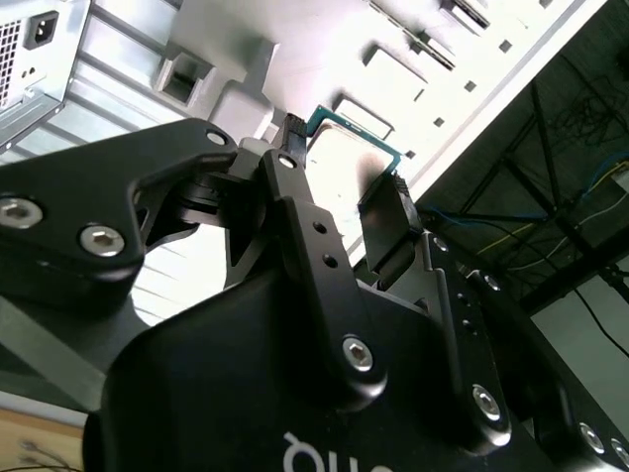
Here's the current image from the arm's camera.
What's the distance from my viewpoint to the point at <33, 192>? 0.065 m
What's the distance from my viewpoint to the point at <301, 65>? 0.325 m
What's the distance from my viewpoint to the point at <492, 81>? 0.345 m
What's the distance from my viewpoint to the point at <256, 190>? 0.110 m
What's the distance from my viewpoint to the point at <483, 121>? 0.367 m
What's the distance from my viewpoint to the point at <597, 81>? 1.170 m
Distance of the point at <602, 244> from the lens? 1.535 m
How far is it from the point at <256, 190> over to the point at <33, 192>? 0.055 m
